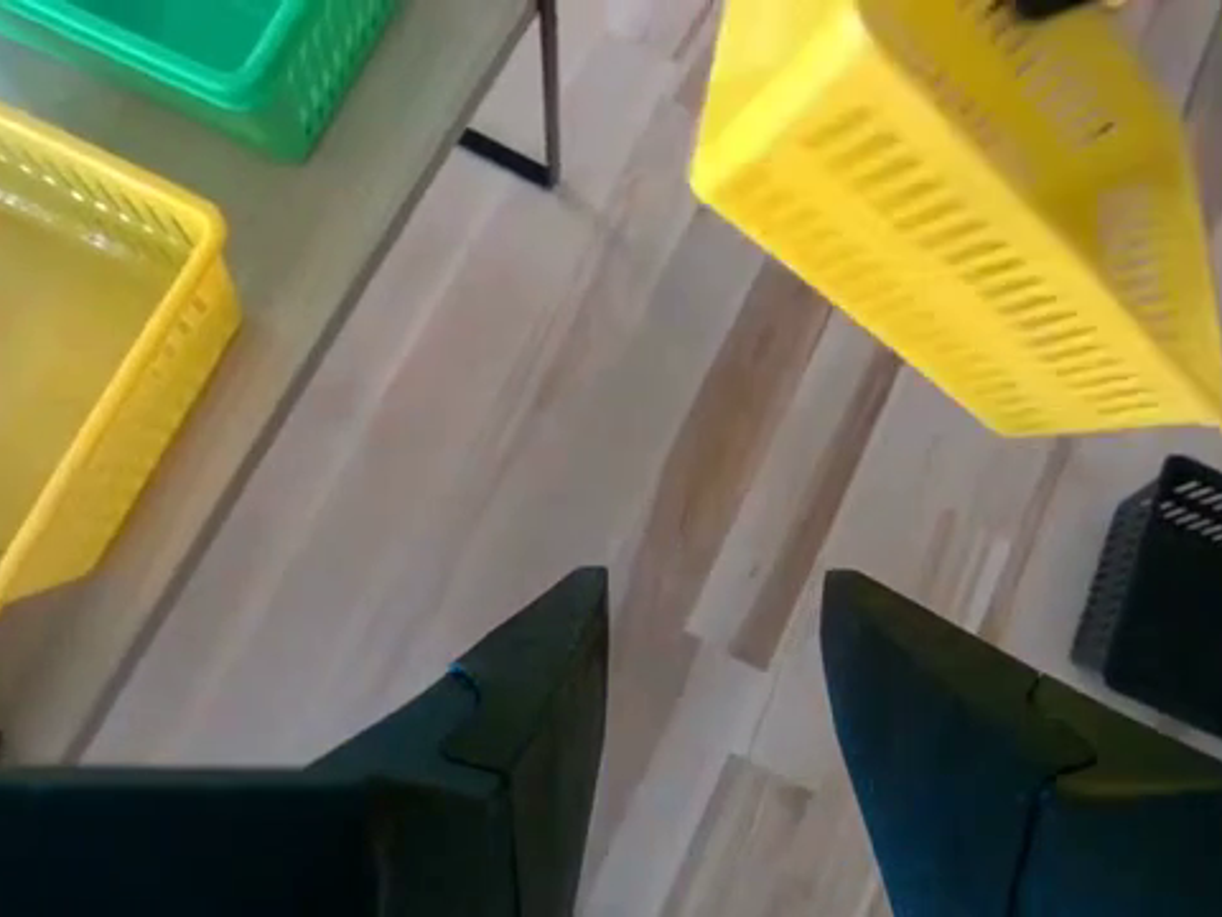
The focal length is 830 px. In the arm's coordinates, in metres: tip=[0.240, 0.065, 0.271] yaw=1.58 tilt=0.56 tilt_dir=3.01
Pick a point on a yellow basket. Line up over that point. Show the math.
Yellow basket: pixel (34, 301)
Where the gripper would land: (625, 632)
Gap right in the picture ≈ -0.189 m
Gap up in the picture ≈ 0.098 m
Picture right, in the arm's axes = (cos(yaw), sin(yaw)) = (cos(1.58), sin(1.58)) = (-0.009, 1.000)
Picture up, in the arm's axes = (-sin(yaw), cos(yaw)) = (-1.000, -0.009)
Move = gap right × picture right + gap up × picture up = -0.189 × (-0.009, 1.000) + 0.098 × (-1.000, -0.009) = (-0.096, -0.190) m
Target = tip + move = (0.240, 0.065) + (-0.096, -0.190) = (0.144, -0.125) m
Distance to move = √((-0.096)² + (-0.190)²) = 0.213 m
Lined up before moving (within 0.02 m)? 0.213 ≥ 0.02, so no
